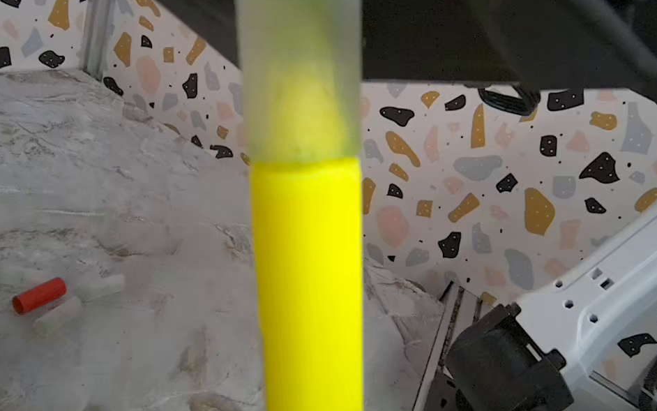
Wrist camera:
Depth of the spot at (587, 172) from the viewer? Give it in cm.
62.2

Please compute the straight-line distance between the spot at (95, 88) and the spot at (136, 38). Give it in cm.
11.8

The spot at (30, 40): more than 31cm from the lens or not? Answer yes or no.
yes

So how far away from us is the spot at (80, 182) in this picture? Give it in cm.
55.6

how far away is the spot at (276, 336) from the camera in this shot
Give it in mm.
61

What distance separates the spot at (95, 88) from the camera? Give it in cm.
77.3

